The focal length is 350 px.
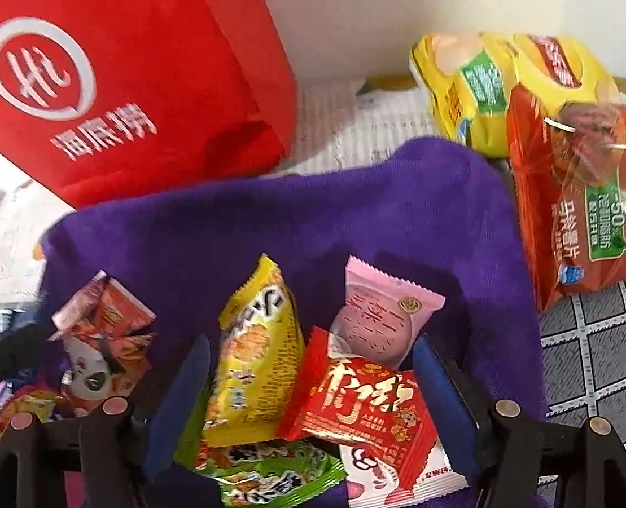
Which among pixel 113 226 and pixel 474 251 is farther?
pixel 113 226

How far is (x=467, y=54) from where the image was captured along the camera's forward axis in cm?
18.7

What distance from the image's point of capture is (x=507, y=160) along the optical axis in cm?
19.6

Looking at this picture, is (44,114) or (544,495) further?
(44,114)

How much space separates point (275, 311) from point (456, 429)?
3.85 inches

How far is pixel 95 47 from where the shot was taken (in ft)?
0.419

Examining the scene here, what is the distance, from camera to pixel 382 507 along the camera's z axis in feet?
0.454

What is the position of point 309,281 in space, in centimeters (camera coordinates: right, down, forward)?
(-0.2, 1.6, 20.0)

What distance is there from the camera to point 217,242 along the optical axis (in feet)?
0.732

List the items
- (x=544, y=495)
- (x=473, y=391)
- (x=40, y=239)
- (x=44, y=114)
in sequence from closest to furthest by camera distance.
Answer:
(x=473, y=391) < (x=544, y=495) < (x=44, y=114) < (x=40, y=239)

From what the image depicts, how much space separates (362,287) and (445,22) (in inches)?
9.50

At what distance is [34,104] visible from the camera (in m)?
0.152

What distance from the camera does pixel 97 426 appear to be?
2.41 inches

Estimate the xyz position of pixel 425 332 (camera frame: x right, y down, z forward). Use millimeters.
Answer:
(56, 39, 163)

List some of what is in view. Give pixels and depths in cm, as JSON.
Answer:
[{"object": "yellow packet", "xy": [254, 343], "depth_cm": 14.8}, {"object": "red packet", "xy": [361, 405], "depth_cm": 13.1}]

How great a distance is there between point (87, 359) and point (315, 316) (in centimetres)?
13.0

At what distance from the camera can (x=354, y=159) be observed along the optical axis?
0.798 ft

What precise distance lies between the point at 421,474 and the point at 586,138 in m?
0.189
